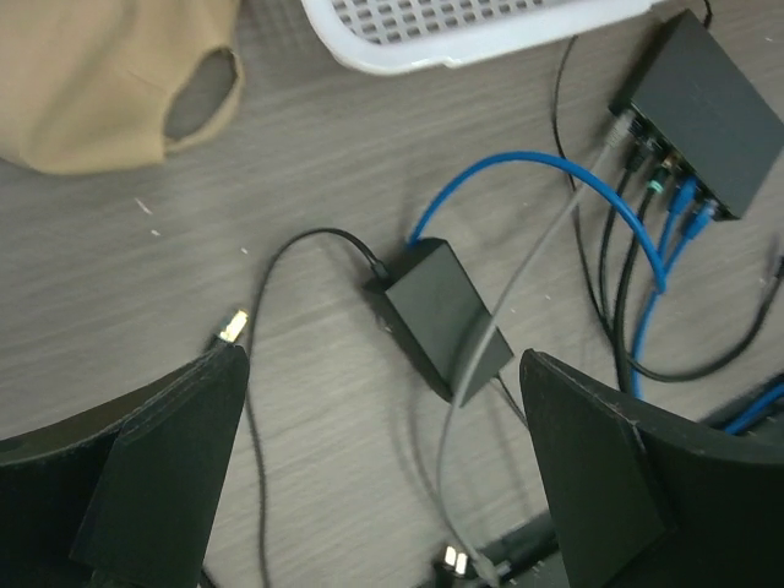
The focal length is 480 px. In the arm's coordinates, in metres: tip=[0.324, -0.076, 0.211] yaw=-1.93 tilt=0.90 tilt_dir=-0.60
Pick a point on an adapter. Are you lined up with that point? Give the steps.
Adapter: pixel (434, 311)
Where the gripper would land if lowered straight down: (302, 317)
Gap right in the image ≈ 0.078 m
Gap up in the image ≈ 0.006 m
Image right, in the arm's axes = (cos(yaw), sin(yaw)) = (cos(-1.93), sin(-1.93)) = (-0.352, -0.936)
Image up, in the arm's axes = (-sin(yaw), cos(yaw)) = (0.936, -0.352)
Move = gap right × image right + gap up × image up = 0.078 × (-0.352, -0.936) + 0.006 × (0.936, -0.352) = (-0.022, -0.075) m
New position = tip + move = (0.324, -0.076) + (-0.022, -0.075) = (0.302, -0.151) m
Distance to move = √((-0.022)² + (-0.075)²) = 0.078 m
Lined up (within 0.02 m)? 0.078 ≥ 0.02, so no
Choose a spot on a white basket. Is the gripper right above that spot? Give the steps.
White basket: pixel (376, 48)
Where the gripper would land if lowered straight down: (302, 317)
Gap right in the image ≈ 0.022 m
Gap up in the image ≈ 0.140 m
Image right, in the arm's axes = (cos(yaw), sin(yaw)) = (cos(-1.93), sin(-1.93)) = (-0.352, -0.936)
Image up, in the arm's axes = (-sin(yaw), cos(yaw)) = (0.936, -0.352)
Move = gap right × image right + gap up × image up = 0.022 × (-0.352, -0.936) + 0.140 × (0.936, -0.352) = (0.123, -0.070) m
New position = tip + move = (0.324, -0.076) + (0.123, -0.070) = (0.447, -0.146) m
Distance to move = √(0.123² + (-0.070)²) = 0.142 m
Lined up (within 0.02 m)? 0.142 ≥ 0.02, so no
